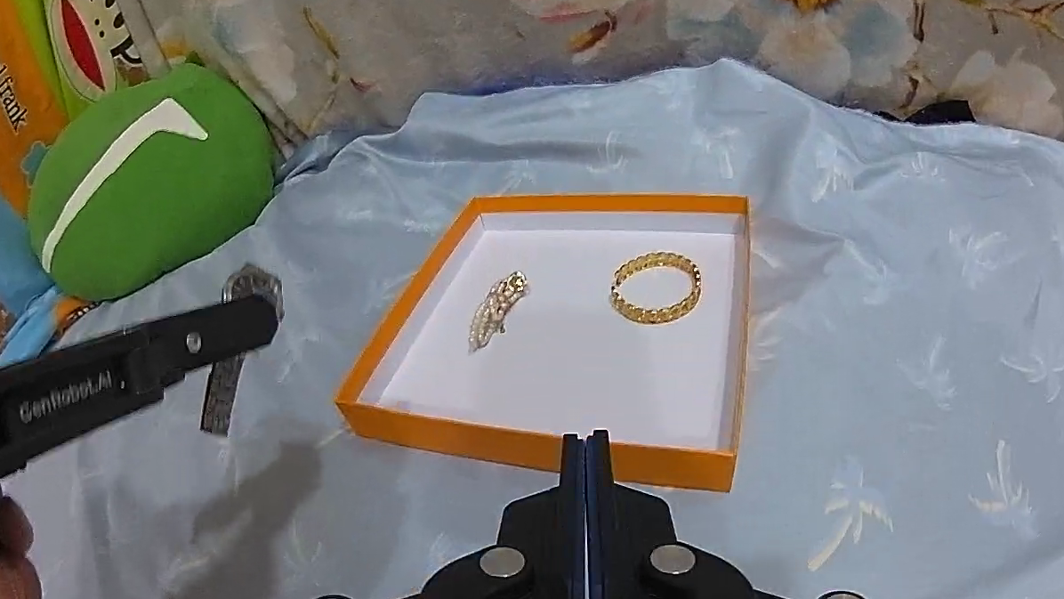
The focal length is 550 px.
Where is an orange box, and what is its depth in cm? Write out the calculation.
Location: (569, 366)
Edge pixels: (389, 313), (745, 344)
Span in pixels = sqrt((745 - 389)^2 + (344 - 313)^2) = 357 px
True span ≈ 21.4 cm
Distance = focal length * true span / span in pixels = 550 * 21.4 / 357 = 33.0 cm
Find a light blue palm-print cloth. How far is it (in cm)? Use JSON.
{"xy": [1019, 402], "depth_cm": 23.4}
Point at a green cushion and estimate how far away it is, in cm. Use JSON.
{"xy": [129, 198], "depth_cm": 45.4}
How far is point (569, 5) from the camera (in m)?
0.430
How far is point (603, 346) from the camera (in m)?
0.317
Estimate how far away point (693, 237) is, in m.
0.380
